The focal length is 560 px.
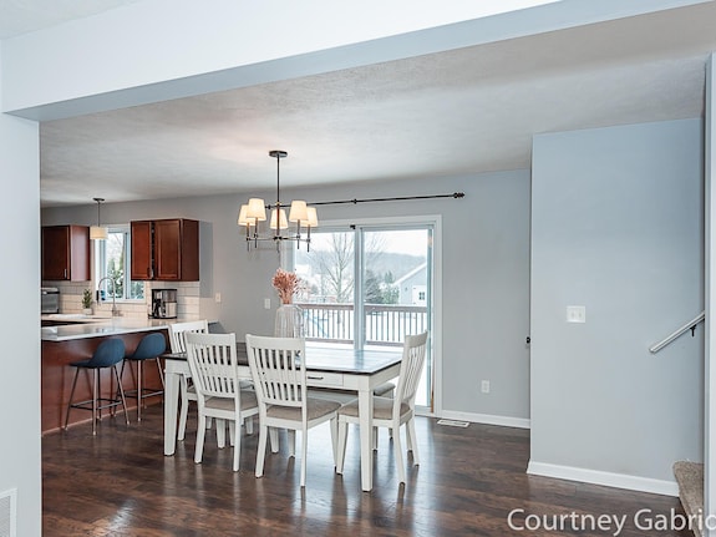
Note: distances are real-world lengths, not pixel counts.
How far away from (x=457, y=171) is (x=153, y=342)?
3429mm

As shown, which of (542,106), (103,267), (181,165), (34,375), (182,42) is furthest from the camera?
(103,267)

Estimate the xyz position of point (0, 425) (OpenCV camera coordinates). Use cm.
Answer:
(-151, 66, 234)

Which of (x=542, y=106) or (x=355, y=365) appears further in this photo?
(x=355, y=365)

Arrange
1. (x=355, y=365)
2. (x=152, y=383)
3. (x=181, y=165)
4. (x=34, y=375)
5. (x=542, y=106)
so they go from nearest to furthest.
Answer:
(x=34, y=375) → (x=542, y=106) → (x=355, y=365) → (x=181, y=165) → (x=152, y=383)

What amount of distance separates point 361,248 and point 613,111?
10.4 feet

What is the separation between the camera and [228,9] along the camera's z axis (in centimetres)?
189

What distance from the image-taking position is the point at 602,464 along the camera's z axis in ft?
12.4

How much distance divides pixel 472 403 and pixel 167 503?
10.2 ft

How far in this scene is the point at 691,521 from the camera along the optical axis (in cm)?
289

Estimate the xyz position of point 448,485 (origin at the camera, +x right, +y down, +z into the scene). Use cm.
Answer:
(61, 145, 371)

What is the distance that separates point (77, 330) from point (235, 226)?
7.00 feet

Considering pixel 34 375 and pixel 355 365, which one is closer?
pixel 34 375

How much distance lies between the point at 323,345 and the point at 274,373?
2.51 m

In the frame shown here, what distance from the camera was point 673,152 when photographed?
367 cm

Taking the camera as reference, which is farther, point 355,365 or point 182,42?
point 355,365

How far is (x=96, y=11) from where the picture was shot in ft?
6.88

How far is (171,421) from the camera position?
4358 millimetres

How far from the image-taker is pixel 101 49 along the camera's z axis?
2.13 meters

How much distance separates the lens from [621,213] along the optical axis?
377 centimetres

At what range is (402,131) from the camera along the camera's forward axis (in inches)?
153

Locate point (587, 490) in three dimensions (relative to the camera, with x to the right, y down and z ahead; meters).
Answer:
(1.51, 1.46, 3.66)

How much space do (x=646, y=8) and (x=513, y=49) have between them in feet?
3.36
